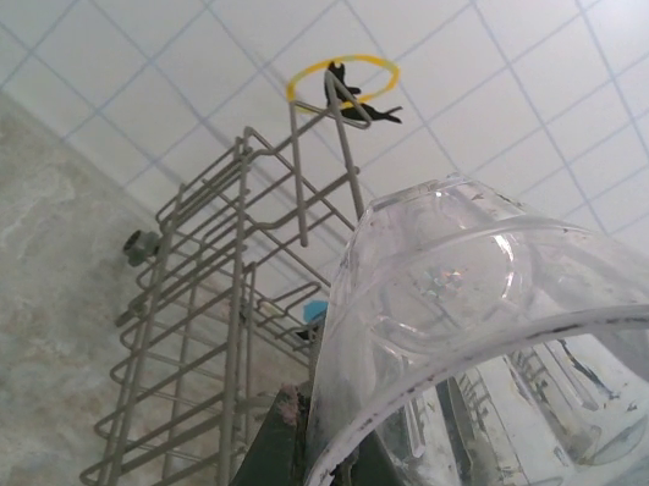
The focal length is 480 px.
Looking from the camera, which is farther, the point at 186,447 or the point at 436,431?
the point at 186,447

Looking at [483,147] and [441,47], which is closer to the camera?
[441,47]

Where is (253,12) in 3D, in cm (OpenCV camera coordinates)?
(-6.3, -20.4, 42.3)

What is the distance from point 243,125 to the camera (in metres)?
0.48

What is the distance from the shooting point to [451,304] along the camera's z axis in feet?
0.27

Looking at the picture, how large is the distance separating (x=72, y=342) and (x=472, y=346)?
13.73 inches

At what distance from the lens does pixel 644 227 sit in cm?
57.8

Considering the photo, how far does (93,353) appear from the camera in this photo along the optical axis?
355 mm

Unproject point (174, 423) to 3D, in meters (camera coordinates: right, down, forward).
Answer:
(-0.116, 0.139, 0.363)

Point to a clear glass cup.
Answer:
(494, 342)

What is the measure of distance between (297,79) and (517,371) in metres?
0.38

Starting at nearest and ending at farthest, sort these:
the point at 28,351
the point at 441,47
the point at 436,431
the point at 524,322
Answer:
the point at 524,322
the point at 436,431
the point at 28,351
the point at 441,47

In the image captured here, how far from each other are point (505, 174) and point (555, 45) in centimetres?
13.4

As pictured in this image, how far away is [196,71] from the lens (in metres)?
0.45

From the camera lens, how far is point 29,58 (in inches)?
17.11

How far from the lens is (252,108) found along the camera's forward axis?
0.47 metres

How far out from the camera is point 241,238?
29.0cm

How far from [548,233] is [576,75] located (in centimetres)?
44.9
